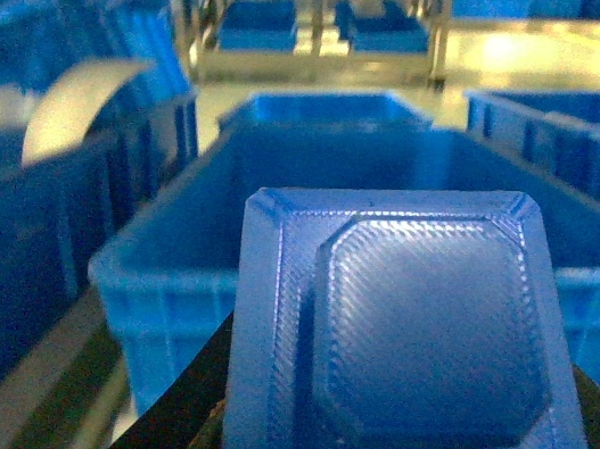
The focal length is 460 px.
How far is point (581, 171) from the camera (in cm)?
62.4
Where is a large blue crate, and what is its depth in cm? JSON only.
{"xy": [164, 276], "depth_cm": 21.9}
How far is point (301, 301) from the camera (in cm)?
6.2
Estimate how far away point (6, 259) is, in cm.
38.6
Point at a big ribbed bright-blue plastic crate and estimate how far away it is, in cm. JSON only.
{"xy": [375, 314], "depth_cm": 6.0}
